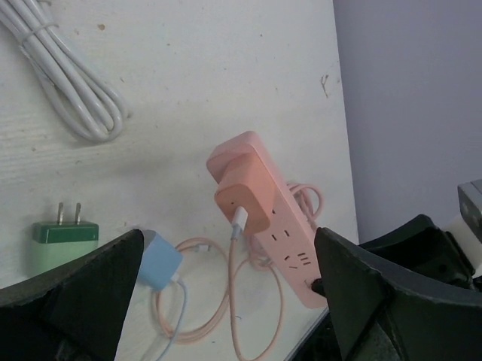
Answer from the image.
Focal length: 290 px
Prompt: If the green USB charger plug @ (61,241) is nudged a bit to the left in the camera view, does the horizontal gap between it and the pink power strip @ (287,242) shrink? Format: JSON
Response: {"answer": "no"}

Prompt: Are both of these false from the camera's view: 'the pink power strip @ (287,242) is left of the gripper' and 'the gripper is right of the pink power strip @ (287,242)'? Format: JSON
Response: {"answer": "yes"}

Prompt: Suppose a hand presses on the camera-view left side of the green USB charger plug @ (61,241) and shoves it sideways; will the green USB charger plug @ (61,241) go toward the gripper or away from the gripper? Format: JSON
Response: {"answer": "toward the gripper"}

